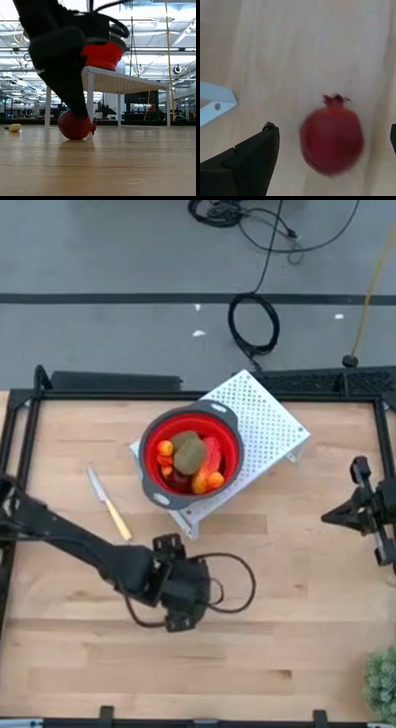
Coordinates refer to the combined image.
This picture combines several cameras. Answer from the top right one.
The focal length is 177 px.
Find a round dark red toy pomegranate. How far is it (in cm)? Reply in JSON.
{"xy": [332, 140], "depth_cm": 10.6}
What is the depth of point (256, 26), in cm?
16.8
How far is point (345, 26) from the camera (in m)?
0.152
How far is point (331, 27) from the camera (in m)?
0.154
